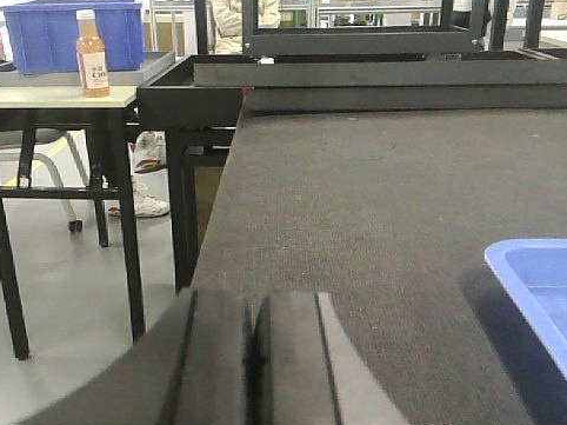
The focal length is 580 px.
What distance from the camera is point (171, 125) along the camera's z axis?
1.303m

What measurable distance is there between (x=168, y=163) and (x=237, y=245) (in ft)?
2.946

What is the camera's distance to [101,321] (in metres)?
1.728

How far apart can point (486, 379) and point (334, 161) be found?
0.448 metres

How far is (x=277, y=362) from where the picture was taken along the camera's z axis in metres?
0.090

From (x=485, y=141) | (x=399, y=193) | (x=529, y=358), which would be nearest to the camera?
(x=529, y=358)

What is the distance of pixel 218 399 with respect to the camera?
81 millimetres

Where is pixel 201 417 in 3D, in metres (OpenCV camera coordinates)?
(-0.011, 0.027, 0.077)

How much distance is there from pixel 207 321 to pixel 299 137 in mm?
803

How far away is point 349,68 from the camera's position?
100.9 centimetres

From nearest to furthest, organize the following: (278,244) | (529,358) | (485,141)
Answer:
(529,358)
(278,244)
(485,141)

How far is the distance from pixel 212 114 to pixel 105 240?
3.759 feet

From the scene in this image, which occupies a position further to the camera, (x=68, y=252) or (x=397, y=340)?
(x=68, y=252)

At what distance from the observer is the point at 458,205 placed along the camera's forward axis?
0.616m

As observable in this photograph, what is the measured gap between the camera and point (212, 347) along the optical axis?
0.303 feet

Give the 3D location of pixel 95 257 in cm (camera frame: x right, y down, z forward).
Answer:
(-70.6, 16.9, 215.2)

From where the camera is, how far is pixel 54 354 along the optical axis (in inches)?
62.25

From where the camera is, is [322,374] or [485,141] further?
[485,141]

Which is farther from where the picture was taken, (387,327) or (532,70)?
(532,70)

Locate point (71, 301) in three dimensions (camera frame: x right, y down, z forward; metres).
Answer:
(-0.686, 0.290, 1.847)

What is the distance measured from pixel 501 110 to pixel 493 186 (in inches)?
16.04

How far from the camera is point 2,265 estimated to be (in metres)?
1.483

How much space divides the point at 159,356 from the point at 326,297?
37 mm
